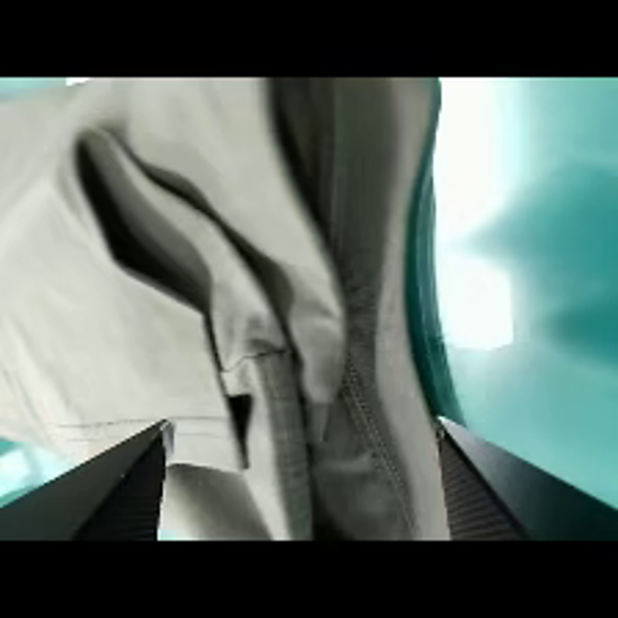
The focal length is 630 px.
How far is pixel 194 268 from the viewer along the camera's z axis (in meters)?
0.231

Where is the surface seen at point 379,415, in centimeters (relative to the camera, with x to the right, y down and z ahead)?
(3.9, 2.6, 22.5)

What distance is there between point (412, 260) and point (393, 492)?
91 millimetres

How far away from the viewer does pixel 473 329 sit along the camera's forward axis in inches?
7.45

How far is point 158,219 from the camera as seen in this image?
9.16 inches

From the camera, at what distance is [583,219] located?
15.9 cm

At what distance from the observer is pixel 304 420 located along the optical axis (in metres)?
0.234

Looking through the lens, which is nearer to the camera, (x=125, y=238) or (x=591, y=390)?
(x=591, y=390)

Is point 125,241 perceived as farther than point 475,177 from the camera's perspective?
Yes

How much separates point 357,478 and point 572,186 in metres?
0.129

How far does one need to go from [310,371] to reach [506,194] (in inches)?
3.45

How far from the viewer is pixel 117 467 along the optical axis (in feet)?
0.445

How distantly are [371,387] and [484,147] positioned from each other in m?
0.089

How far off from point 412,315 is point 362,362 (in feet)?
0.087

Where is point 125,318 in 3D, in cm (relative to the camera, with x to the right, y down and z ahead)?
(-5.8, -1.0, 25.8)

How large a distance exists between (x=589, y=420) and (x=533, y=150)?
0.077 metres

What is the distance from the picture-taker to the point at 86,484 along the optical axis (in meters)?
0.127

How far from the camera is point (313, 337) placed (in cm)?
21.7

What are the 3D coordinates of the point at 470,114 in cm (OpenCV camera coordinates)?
(5.3, -6.0, 16.5)

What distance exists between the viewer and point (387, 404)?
0.726 feet

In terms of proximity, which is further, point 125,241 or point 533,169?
point 125,241
